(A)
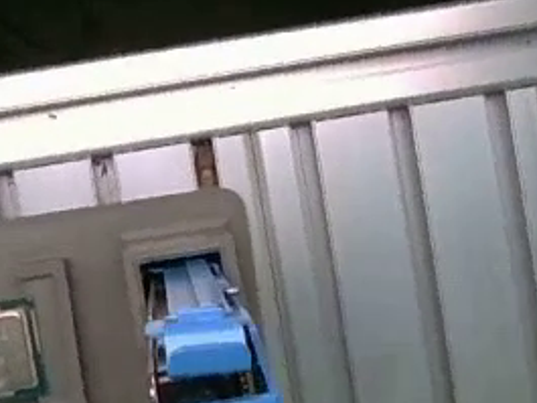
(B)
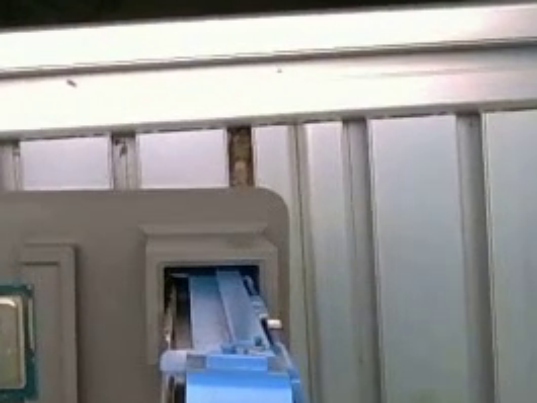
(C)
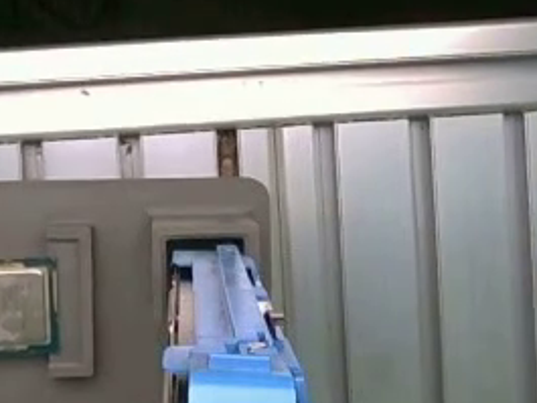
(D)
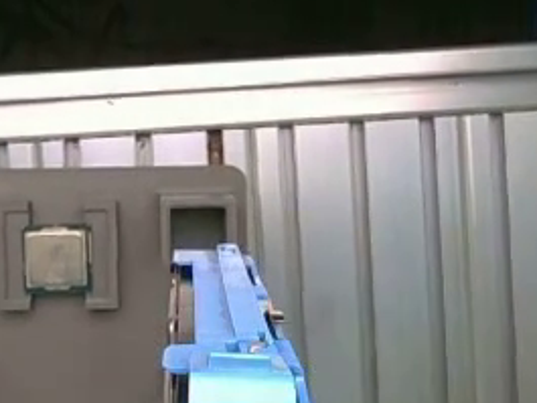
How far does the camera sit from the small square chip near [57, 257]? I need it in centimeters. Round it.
Around 42 centimeters
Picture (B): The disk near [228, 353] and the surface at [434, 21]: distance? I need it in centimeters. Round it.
Around 17 centimeters
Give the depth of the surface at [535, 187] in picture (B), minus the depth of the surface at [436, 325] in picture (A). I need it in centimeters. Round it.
-4 centimeters
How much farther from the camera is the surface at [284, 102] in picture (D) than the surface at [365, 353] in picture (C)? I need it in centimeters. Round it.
11 centimeters
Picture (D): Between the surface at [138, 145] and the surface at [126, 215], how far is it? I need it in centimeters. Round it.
Around 4 centimeters
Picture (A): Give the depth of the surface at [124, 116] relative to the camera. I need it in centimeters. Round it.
Around 31 centimeters
